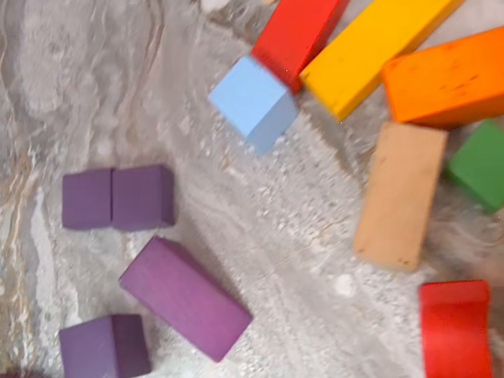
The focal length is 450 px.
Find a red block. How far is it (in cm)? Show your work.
Location: (305, 17)
Edge pixels: (274, 11), (327, 41)
Apparent size = sqrt((327 - 274)^2 + (41 - 11)^2) = 61 px
Actual size ≈ 3.2 cm
Depth = focal length * actual size / apparent size = 450 * 3.2 / 61 = 23.6 cm
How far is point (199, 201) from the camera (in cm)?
25.2
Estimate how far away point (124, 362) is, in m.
0.22
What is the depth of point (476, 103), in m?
0.20
